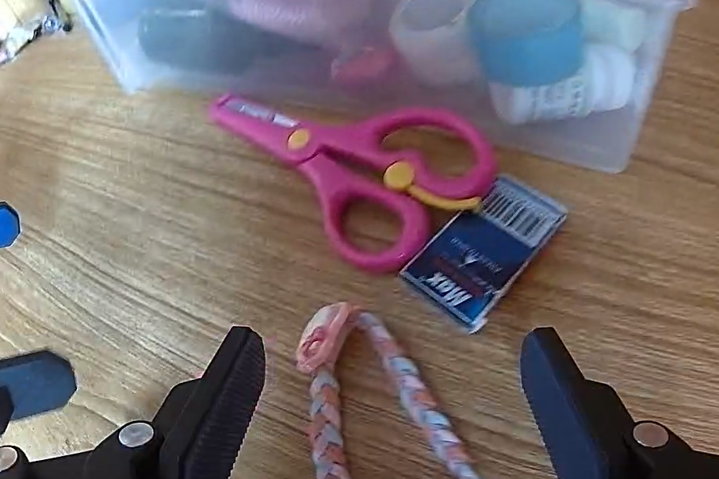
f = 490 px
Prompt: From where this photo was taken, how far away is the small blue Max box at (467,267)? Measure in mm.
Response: The camera is 139 mm from the small blue Max box at (467,267).

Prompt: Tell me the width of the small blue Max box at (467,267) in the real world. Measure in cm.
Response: About 2.7 cm.

